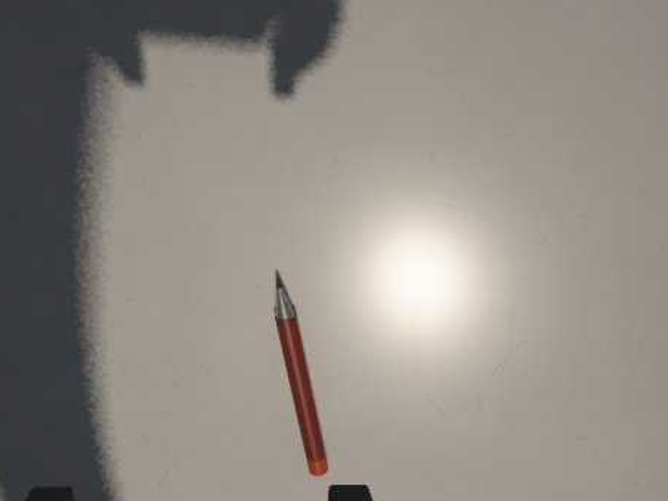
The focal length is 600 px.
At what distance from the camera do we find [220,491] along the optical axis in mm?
281

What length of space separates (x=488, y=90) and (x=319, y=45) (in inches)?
2.45

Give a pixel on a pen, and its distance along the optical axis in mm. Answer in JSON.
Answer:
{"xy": [300, 383], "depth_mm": 251}

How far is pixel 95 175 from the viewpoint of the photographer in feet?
0.762

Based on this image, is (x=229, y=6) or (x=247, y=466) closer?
(x=229, y=6)

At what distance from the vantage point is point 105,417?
0.269 meters

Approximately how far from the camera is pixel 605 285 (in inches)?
9.57

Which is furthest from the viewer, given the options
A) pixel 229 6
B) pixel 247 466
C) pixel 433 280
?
pixel 247 466

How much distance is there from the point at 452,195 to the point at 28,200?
0.170m

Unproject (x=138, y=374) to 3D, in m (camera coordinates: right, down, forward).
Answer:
(-0.088, 0.056, 0.261)

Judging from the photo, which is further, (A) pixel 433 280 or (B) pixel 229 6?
(A) pixel 433 280

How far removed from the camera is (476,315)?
9.78 inches

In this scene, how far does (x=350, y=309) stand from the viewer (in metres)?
0.249

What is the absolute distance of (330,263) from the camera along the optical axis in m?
0.242

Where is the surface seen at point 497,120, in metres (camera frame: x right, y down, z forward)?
(0.059, -0.047, 0.223)

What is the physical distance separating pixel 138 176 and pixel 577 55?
16.6 centimetres

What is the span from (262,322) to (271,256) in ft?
0.100

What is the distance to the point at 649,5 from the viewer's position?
21.1cm
